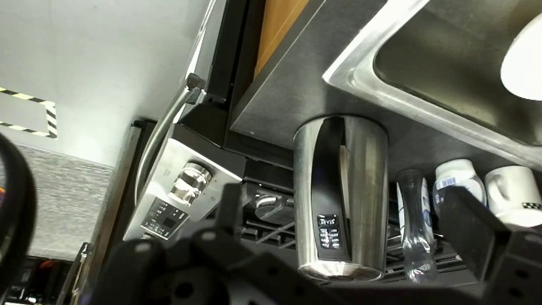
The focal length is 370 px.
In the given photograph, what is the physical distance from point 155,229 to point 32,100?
1780mm

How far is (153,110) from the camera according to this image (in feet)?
7.303

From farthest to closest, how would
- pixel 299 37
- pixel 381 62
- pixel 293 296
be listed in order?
pixel 381 62 → pixel 299 37 → pixel 293 296

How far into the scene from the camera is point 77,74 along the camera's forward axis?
6.539 feet

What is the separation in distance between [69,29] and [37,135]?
1280mm

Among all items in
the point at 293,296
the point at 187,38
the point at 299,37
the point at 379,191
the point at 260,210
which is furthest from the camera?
the point at 187,38

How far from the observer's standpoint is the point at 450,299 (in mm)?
90

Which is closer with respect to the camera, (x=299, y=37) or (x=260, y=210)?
(x=299, y=37)

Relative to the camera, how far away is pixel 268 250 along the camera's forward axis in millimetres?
900

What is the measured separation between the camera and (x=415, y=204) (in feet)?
2.159

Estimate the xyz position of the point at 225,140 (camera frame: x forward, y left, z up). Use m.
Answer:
(0.618, 0.076, 0.019)

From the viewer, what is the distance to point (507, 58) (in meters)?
0.517

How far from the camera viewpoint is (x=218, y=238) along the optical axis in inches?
4.44

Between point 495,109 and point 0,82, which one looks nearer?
point 495,109

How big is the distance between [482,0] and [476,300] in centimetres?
55.7

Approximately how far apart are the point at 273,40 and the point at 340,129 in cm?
24.9

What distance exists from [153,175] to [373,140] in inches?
16.46

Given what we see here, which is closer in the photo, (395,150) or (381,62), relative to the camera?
(381,62)

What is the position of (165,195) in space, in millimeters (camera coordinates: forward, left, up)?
(771, 220, -91)

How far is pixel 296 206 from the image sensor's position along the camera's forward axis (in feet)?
1.851

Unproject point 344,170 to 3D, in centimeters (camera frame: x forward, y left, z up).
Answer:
(44.0, -8.8, -2.2)

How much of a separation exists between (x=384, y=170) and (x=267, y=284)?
0.489 m

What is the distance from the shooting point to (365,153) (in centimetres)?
53.1
